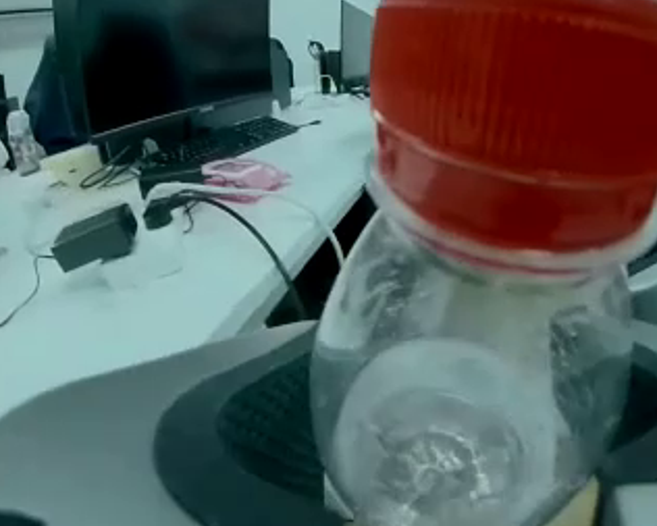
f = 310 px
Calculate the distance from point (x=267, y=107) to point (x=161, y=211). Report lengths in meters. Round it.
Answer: 0.76 m.
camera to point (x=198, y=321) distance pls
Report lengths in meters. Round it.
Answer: 0.30 m.
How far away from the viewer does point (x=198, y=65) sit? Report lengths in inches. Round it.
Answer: 26 in.
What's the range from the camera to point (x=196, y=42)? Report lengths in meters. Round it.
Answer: 0.63 m.
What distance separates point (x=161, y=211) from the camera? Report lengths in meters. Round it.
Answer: 0.39 m.
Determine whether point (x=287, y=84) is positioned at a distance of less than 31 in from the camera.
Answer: No.
